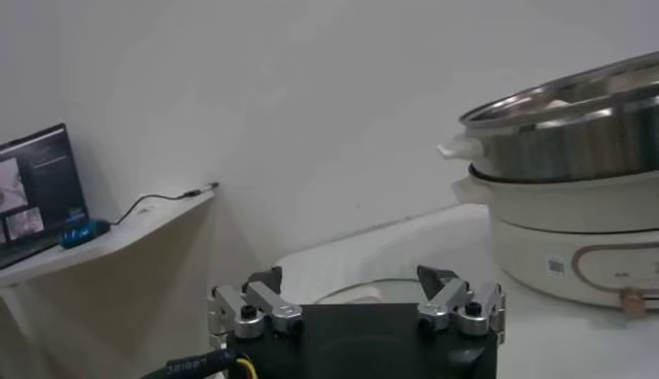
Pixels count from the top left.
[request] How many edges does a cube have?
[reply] Twelve edges.
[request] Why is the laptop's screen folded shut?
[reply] It is not shut; it is open.
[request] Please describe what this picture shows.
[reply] The picture shows an open robotic gripper facing a white surface, with a cooking appliance topped by a metal vessel on the right and a laptop on a shelf to the left.
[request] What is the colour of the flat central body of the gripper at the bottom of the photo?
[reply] The central body of the gripper is black.
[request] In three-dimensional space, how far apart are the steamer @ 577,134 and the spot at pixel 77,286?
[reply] About 112.2 centimetres, straight-line.
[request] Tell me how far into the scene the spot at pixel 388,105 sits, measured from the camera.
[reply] About 73.0 centimetres from the camera.
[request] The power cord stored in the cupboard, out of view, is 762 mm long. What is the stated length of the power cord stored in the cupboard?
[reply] The power cord is stated to be 762 mm long.
